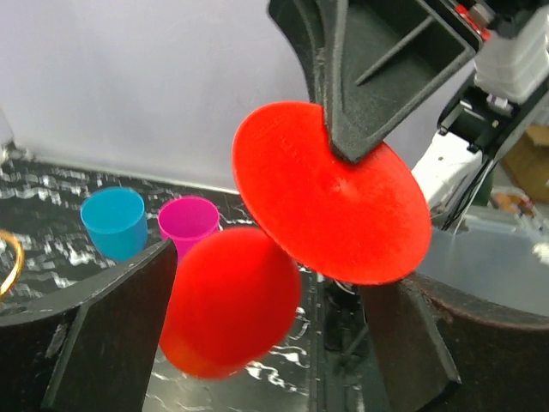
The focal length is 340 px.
<question>Guess how far point 160,77 is from the lens. Roughly is fine. Spell it out.</question>
<answer>Six hundred thirty-nine millimetres.</answer>
<question>Would you say point 387,204 sits under 50 millimetres away from the camera? Yes or no?</question>
<answer>No.</answer>
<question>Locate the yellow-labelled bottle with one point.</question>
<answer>Yellow-labelled bottle not visible.</answer>
<question>how far is the blue cup at 116,221 from point 442,38 in real life
Roughly is fine. Spell it out.</question>
<answer>Four hundred eighty-three millimetres.</answer>
<question>Point to a magenta cup.</question>
<answer>189,221</answer>
